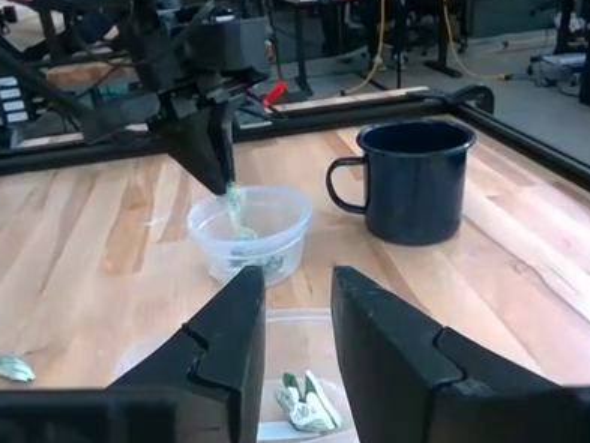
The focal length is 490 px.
Question: Tell me if the tool tip is pointed at the handle with no more than 4cm of miss. True or false?
Answer: False.

Question: how far do the fingers have to go forward to get to the handle
In cm, please.
Answer: Around 34.7cm to go.

Question: In which direction and by how much should the end effector translate sideways to align with the black mug, in cm?
Answer: Maybe 10.3cm to the right.

